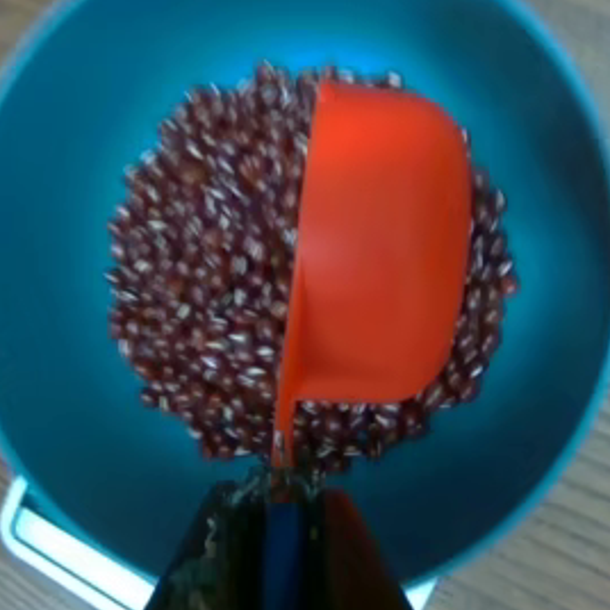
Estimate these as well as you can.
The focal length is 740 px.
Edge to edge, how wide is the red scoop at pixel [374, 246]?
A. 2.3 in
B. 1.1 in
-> B
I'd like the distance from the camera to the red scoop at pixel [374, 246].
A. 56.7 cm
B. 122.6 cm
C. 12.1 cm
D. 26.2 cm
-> C
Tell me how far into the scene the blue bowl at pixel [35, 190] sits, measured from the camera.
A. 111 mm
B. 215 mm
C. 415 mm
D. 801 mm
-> B
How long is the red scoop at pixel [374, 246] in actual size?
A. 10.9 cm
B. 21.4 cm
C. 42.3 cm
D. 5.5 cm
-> D
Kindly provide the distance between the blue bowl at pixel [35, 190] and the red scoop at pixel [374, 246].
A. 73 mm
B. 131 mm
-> B
